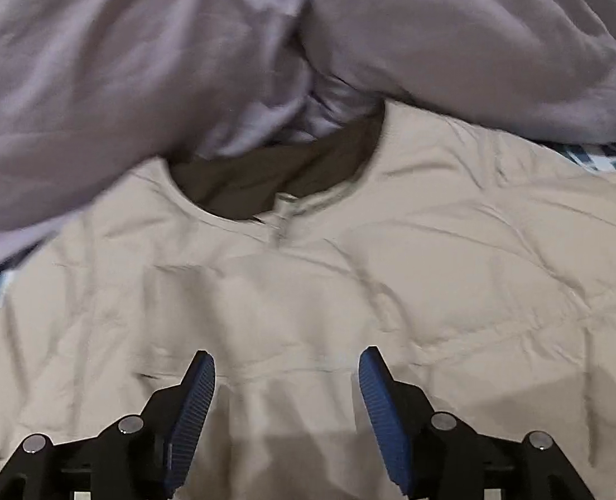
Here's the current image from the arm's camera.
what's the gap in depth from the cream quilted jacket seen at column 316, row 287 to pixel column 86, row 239 7.7 centimetres.
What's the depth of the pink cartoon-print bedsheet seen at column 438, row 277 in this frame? Not in this picture.
